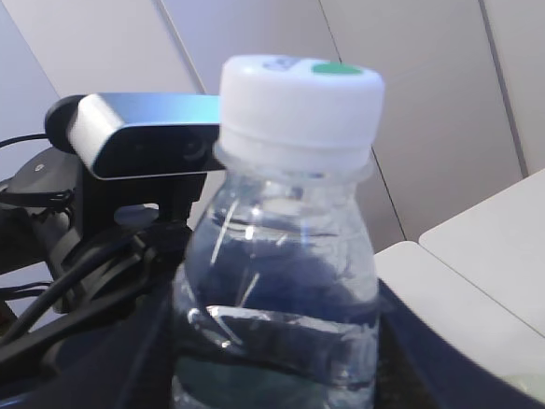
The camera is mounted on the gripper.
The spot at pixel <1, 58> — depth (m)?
1.15

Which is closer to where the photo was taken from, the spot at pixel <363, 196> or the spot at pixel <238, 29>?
spot at pixel <238, 29>

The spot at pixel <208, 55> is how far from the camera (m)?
1.25

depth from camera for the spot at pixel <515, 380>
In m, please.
0.50

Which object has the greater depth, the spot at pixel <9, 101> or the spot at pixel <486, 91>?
spot at pixel <486, 91>

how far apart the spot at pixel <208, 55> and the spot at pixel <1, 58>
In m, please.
0.52

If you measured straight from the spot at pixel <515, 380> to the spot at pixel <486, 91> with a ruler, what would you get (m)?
1.08

